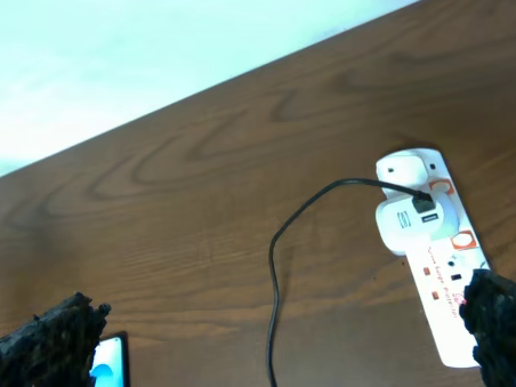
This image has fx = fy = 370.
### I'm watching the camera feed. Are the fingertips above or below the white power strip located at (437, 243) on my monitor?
below

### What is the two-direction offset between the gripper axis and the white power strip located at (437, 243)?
16.0 cm right, 12.7 cm down

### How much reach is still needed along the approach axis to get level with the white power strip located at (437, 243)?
22.0 cm

